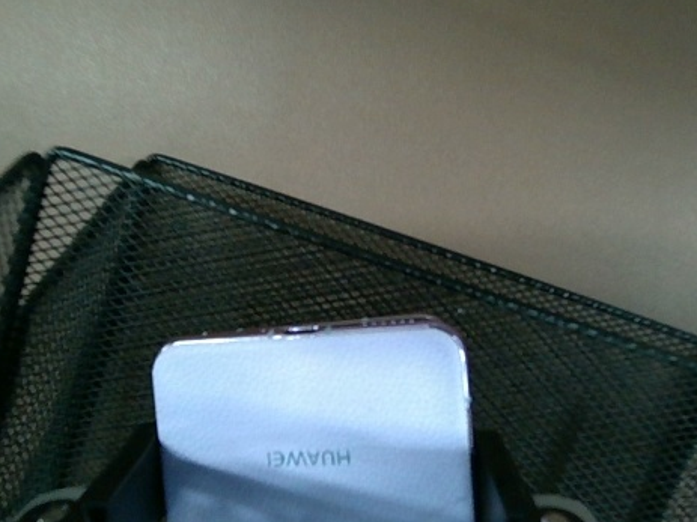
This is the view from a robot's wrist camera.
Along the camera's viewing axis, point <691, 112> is 8.6 inches out.
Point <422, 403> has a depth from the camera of 5.4 inches.
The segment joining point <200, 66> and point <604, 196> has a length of 6.5 inches.
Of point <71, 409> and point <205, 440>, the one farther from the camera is point <71, 409>.
